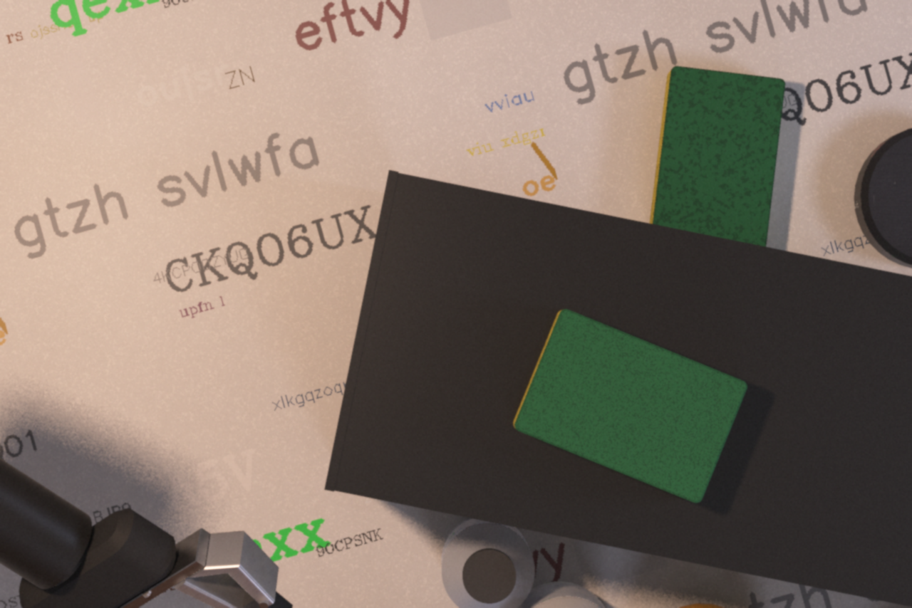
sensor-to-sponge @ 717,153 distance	163 cm
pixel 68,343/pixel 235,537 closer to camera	Pixel 235,537
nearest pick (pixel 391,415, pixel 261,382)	Pixel 391,415
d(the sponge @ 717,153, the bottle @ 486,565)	29 cm
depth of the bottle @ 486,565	154 cm
